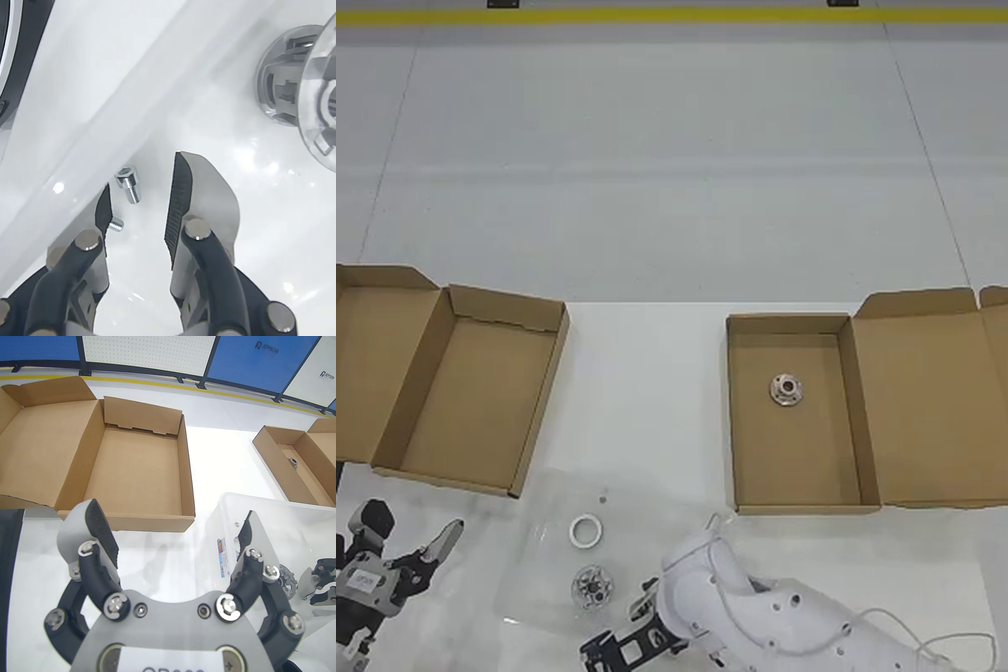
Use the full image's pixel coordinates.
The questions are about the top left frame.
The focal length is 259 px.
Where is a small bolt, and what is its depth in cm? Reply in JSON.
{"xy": [128, 182], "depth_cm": 14.2}
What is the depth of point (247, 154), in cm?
13.8
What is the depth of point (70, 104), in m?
0.13
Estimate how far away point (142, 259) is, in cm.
16.6
